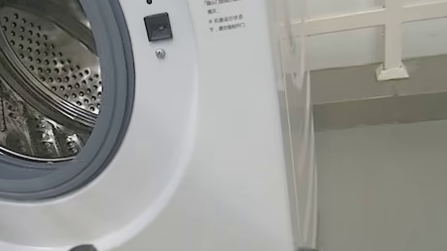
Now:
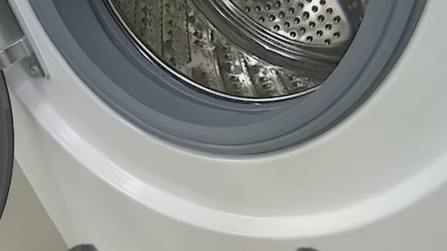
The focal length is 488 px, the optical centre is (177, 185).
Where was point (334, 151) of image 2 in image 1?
[101, 192]
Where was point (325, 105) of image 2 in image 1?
[89, 161]
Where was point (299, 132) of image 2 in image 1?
[76, 181]
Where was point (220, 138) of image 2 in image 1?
[21, 189]
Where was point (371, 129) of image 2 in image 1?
[120, 176]
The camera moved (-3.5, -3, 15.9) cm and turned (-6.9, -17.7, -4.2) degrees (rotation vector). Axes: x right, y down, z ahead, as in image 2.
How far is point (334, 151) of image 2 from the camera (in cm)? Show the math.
Match in image 1: (101, 192)
Lens distortion: small
With the camera's turn undone = (101, 192) rotated by (6.9, 17.7, 4.2) degrees = (255, 133)
Parallax in x = 255 - 334 = -79 px
Pixels from centre = 255 - 177 = 78 px
Depth = (focal length · move right - pixels from centre · move ahead) / parallax = (488 · (-3.5) - 78 · 15.9) / (-79) = (-1708 - 1240.2) / (-79) = -2948.2 / (-79) = 37.3 cm
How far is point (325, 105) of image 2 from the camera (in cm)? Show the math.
Match in image 1: (89, 161)
Lens distortion: small
With the camera's turn undone = (89, 161) rotated by (6.9, 17.7, 4.2) degrees = (245, 101)
Parallax in x = 245 - 325 = -80 px
Pixels from centre = 245 - 177 = 68 px
Depth = (focal length · move right - pixels from centre · move ahead) / parallax = (488 · (-3.5) - 68 · 15.9) / (-80) = (-1708 - 1081.2) / (-80) = -2789.2 / (-80) = 34.9 cm
